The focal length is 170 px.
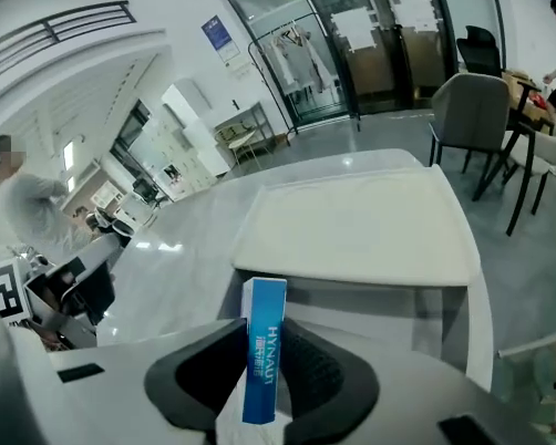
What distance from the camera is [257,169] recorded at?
2362 mm

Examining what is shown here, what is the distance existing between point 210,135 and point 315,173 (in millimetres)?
2542

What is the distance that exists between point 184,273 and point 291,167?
38.6 cm

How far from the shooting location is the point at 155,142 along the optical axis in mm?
2613

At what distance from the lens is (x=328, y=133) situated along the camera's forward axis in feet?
7.269

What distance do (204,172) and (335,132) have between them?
7.680ft

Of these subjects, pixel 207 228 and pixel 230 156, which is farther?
pixel 230 156

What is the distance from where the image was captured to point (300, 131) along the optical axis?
8.671ft

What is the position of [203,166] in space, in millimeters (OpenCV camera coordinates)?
(-1356, -1052, 2877)

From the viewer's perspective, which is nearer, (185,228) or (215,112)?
(185,228)

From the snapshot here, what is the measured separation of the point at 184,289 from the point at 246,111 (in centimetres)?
245.2

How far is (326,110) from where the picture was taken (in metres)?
2.392

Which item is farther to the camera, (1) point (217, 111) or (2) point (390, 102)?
(1) point (217, 111)

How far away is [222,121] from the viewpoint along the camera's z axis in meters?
2.283

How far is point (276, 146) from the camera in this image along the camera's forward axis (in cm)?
261.5

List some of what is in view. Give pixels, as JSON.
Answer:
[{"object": "blue box", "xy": [267, 312]}, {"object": "lid", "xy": [358, 228]}]

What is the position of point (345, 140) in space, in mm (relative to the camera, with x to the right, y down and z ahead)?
(829, -1027, 1941)

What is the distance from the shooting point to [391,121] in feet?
6.030
